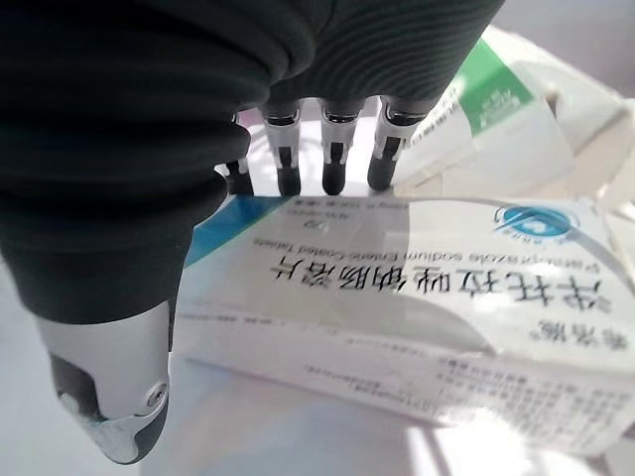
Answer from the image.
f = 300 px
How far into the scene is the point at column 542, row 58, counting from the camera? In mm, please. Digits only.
123
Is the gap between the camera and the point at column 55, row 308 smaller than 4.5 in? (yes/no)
Yes
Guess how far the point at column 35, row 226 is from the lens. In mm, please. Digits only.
41
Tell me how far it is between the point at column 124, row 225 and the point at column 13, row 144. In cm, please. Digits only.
1.5
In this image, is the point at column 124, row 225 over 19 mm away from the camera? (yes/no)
Yes
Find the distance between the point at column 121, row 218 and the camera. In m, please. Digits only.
0.044
